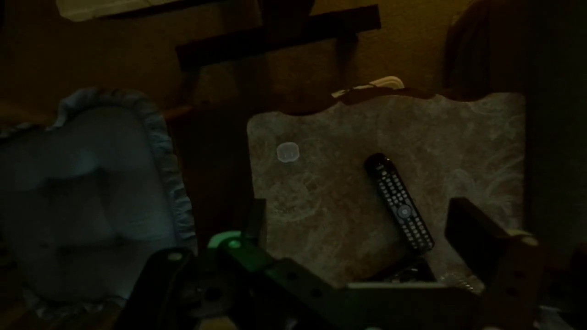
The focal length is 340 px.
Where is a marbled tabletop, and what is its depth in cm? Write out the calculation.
Position in the image: (342, 195)
Edges: (255, 197), (523, 191)
Apparent size = sqrt((523 - 255)^2 + (197 - 191)^2) = 268 px
Actual size ≈ 52.5 cm
Depth = focal length * actual size / apparent size = 340 * 52.5 / 268 = 66.6 cm
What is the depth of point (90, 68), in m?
1.141
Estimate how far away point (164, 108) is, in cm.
116.3
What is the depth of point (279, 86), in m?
1.171
